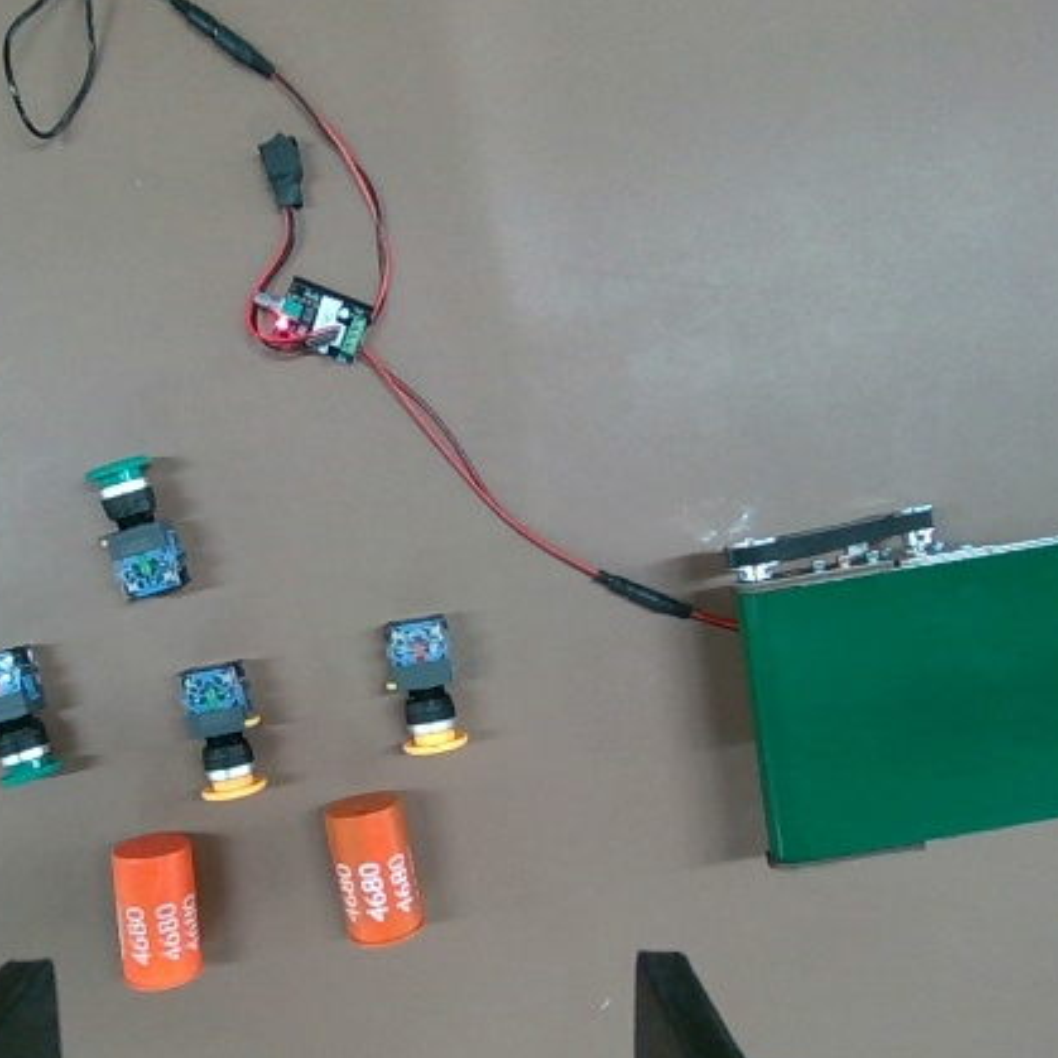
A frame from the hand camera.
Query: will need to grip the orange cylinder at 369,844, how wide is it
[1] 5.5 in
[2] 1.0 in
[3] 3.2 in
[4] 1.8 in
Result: [4] 1.8 in
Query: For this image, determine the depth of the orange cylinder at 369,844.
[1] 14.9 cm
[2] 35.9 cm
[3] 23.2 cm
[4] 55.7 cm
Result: [4] 55.7 cm
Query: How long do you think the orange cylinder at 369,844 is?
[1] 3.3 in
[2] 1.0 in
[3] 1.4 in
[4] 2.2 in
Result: [1] 3.3 in
